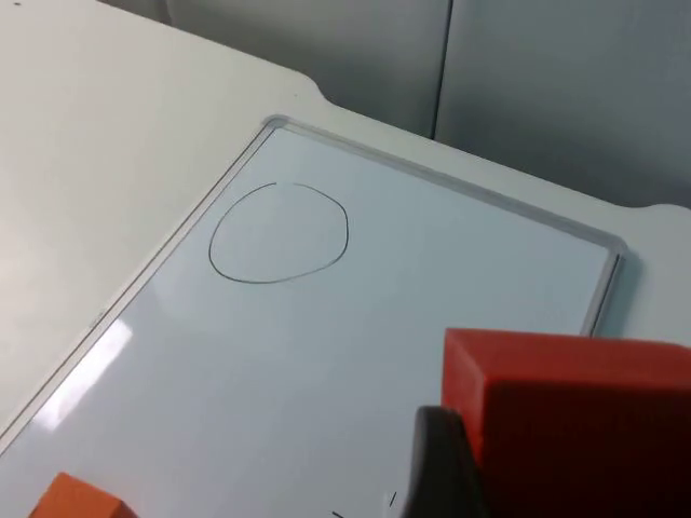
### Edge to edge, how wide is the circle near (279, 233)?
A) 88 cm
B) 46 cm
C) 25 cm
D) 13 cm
D

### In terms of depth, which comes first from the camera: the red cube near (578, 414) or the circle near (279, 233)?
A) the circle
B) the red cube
B

